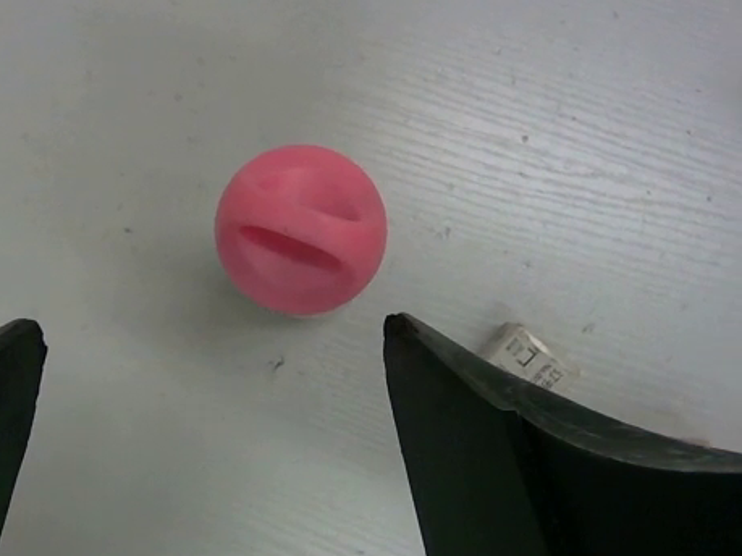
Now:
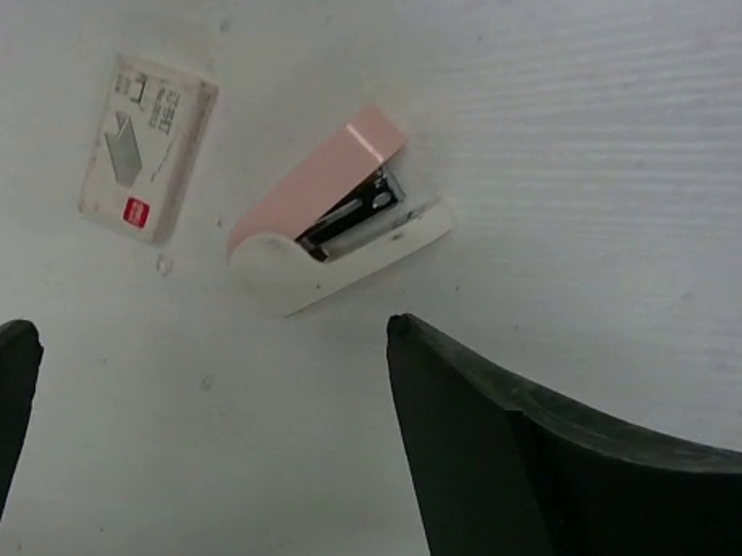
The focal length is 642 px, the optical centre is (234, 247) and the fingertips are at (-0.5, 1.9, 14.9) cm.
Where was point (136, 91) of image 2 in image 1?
[525, 357]
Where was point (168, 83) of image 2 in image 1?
[555, 362]
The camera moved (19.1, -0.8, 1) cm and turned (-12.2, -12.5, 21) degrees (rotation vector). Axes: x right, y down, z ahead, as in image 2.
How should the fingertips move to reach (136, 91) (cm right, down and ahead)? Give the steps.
Match in image 1: (525, 357)
Lens distortion: small
Corrected for the turn = (525, 357) rotated by (12.2, 12.5, -21) degrees = (713, 72)
Shift in x = 713 - 136 = 577 px
Pixels from centre = 713 - 234 = 479 px
Depth = (focal length · move right - pixels from centre · move ahead) / shift = (642 · 19.1 - 479 · 1) / 577 = (12262.2 - 479) / 577 = 11783.2 / 577 = 20.4 cm
Right of the camera = (x - centre x) · depth / focal length = (136 - 234) · 20.4 / 642 = -3.1 cm
Down from the camera = (y - centre y) · depth / focal length = (91 - 247) · 20.4 / 642 = -5.0 cm
From the fingertips = (right, down, depth) - fingertips = (-3.1, -5.0, 20.4) - (-0.5, 1.9, 14.9) = (-2.6, -6.9, 5.5) cm
Is that point where the fingertips would close? no
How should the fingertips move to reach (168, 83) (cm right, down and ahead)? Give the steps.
Match in image 1: (555, 362)
Lens distortion: small
Corrected for the turn = (555, 362) rotated by (12.2, 12.5, -21) degrees = (752, 63)
Shift in x = 752 - 168 = 584 px
Pixels from centre = 752 - 234 = 518 px
Depth = (focal length · move right - pixels from centre · move ahead) / shift = (642 · 19.1 - 518 · 1) / 584 = (12262.2 - 518) / 584 = 11744.2 / 584 = 20.1 cm
Right of the camera = (x - centre x) · depth / focal length = (168 - 234) · 20.1 / 642 = -2.1 cm
Down from the camera = (y - centre y) · depth / focal length = (83 - 247) · 20.1 / 642 = -5.1 cm
From the fingertips = (right, down, depth) - fingertips = (-2.1, -5.1, 20.1) - (-0.5, 1.9, 14.9) = (-1.6, -7.0, 5.2) cm
Is that point where the fingertips would close? no
